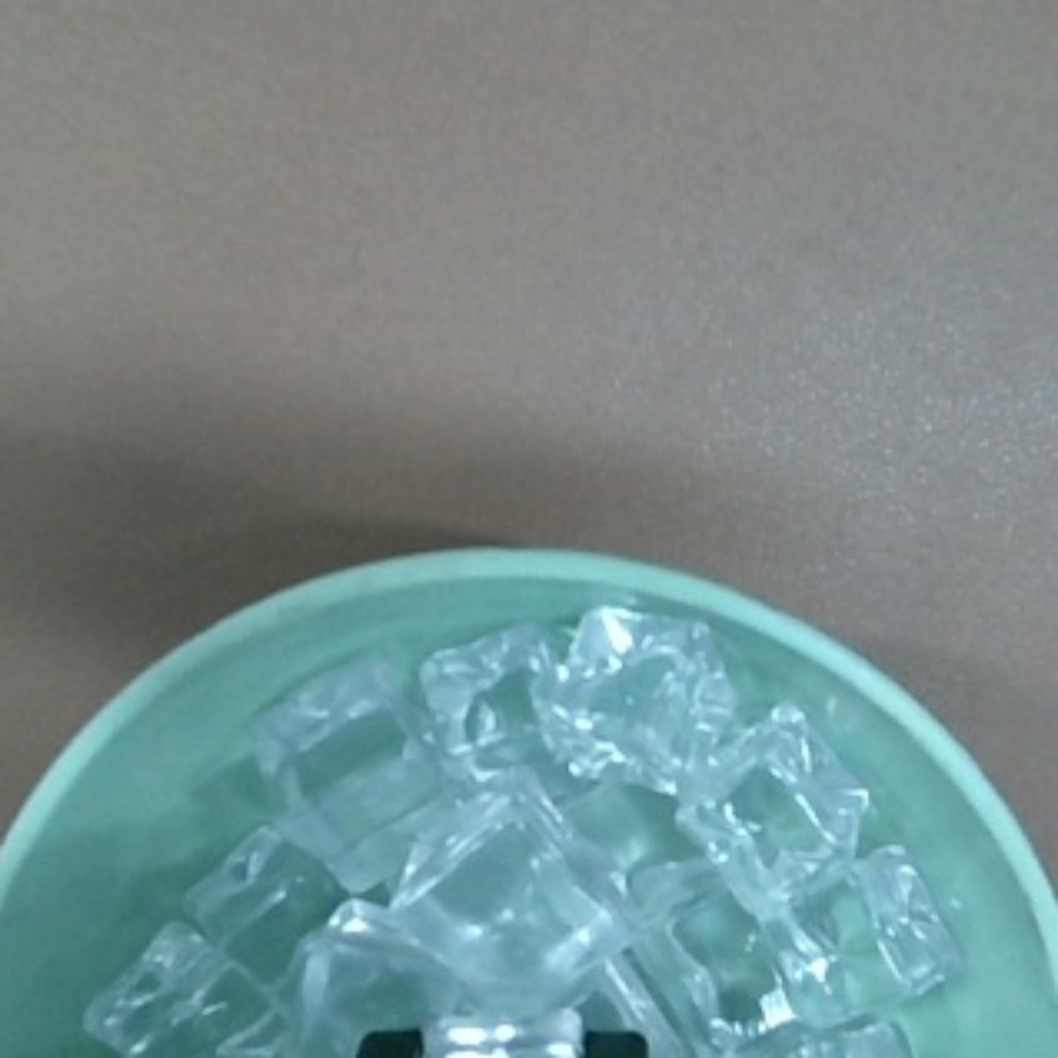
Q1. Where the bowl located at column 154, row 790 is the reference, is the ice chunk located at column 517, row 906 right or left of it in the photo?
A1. right

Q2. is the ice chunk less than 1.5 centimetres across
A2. no

